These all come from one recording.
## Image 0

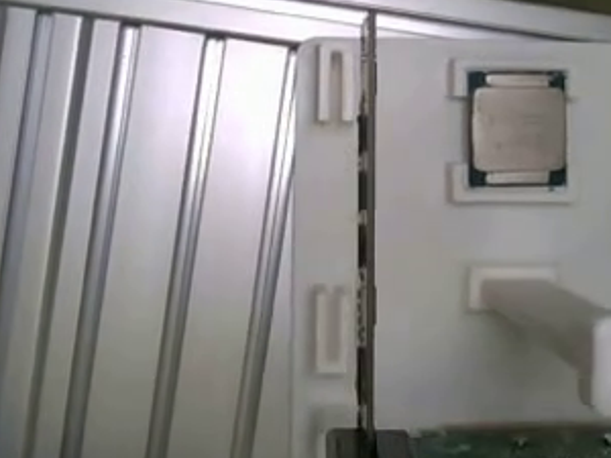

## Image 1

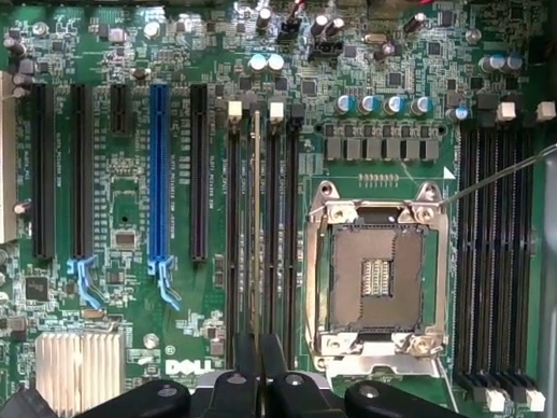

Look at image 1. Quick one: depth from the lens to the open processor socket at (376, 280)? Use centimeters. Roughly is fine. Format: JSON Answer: {"result_cm": 23}
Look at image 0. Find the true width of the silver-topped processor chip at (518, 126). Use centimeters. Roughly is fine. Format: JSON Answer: {"result_cm": 4}
